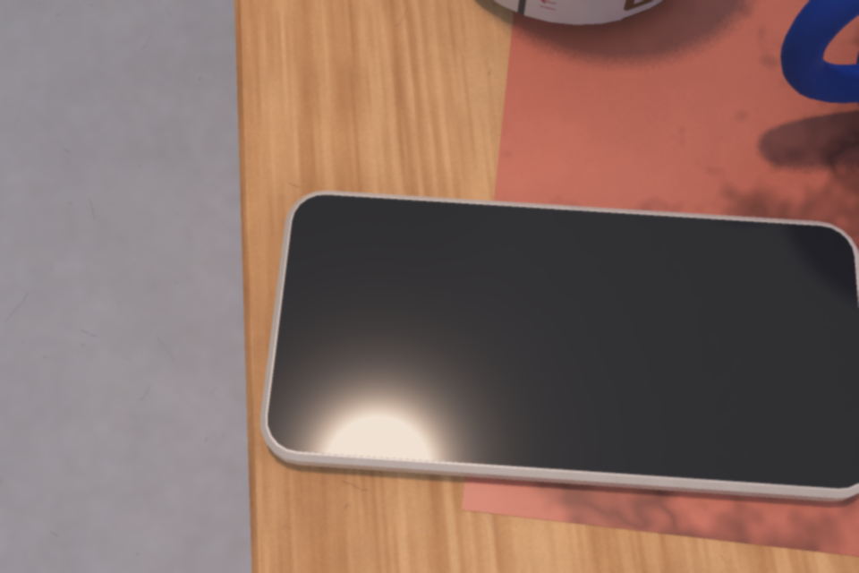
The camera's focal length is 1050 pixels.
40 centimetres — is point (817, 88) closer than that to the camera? Yes.
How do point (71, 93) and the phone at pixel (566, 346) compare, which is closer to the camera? The phone at pixel (566, 346).
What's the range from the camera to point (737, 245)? 27.2 centimetres.
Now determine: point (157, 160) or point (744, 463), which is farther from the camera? Point (157, 160).
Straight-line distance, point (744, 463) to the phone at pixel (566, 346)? 5.1 centimetres.
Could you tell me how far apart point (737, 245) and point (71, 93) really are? 97.1 centimetres.
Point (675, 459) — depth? 25.2 centimetres.
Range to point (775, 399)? 25.8 centimetres.
